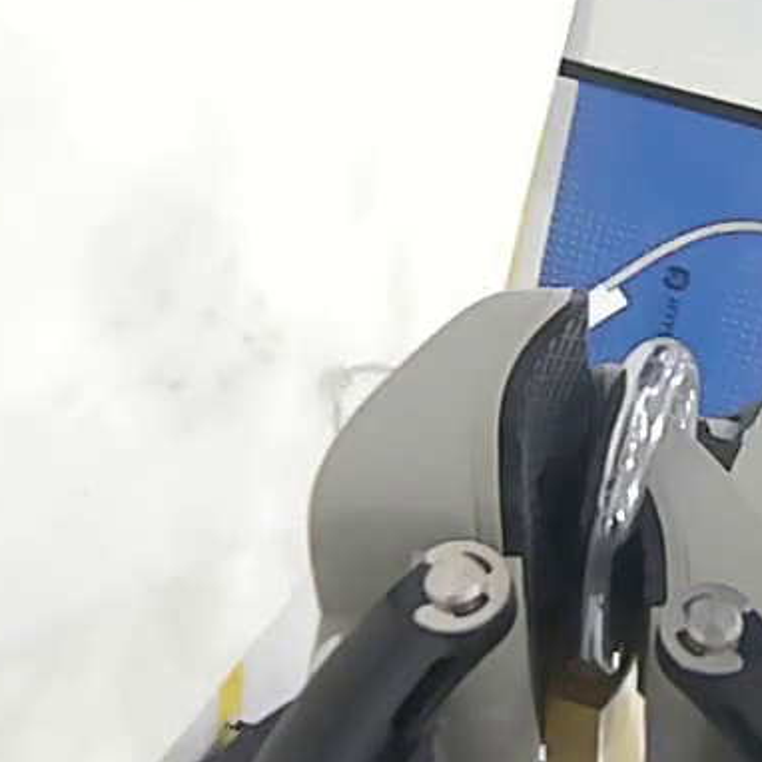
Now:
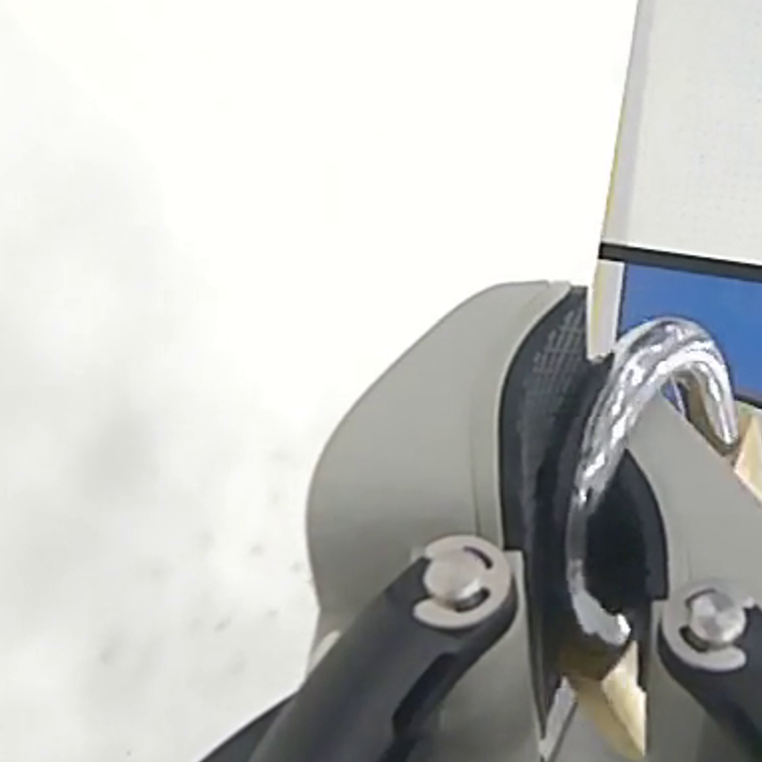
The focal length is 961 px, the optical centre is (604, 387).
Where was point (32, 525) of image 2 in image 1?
[0, 261]
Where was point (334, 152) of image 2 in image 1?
out of view
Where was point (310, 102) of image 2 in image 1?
out of view
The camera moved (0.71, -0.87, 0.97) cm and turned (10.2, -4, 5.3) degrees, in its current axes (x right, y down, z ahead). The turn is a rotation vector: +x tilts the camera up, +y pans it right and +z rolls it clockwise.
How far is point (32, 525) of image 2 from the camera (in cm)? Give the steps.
In image 1: (0, 261)
Lens distortion: too large to triangulate
Depth by eye ≈ 21.1 cm
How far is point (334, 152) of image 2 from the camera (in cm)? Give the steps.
In image 1: out of view, so can't triangulate
Depth by eye ≈ 30.3 cm
